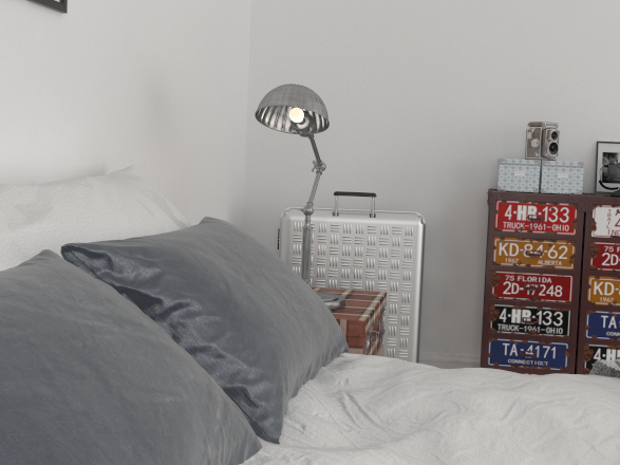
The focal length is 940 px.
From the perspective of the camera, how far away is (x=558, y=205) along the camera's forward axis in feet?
12.0

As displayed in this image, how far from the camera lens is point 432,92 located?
400cm

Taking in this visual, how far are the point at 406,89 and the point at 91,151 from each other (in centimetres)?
185

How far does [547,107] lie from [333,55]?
0.95m

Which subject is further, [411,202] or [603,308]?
[411,202]

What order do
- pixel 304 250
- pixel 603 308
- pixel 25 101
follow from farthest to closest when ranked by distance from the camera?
pixel 603 308 → pixel 304 250 → pixel 25 101

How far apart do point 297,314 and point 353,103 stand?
7.38 feet

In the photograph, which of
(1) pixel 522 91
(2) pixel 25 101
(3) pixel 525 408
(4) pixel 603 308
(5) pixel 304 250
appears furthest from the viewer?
(1) pixel 522 91

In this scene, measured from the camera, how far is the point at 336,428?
172 cm

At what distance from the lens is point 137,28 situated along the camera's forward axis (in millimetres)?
2798

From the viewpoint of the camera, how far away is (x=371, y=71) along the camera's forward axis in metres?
4.04

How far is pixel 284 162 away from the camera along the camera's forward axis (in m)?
4.13

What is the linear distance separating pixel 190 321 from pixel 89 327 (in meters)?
0.45

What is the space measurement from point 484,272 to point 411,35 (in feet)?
3.49

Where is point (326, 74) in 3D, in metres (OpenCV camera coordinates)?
(0.07, -0.69, 4.07)

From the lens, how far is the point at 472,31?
395 cm

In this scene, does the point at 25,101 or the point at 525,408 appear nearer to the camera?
the point at 525,408

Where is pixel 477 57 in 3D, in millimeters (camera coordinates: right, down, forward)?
(715, -744, 3954)

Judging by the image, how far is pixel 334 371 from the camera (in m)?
2.11

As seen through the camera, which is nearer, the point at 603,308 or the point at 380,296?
the point at 380,296

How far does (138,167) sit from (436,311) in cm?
169

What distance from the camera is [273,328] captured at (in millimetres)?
1758

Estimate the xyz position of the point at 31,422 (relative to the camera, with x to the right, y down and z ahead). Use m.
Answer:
(-0.27, 0.19, 0.93)
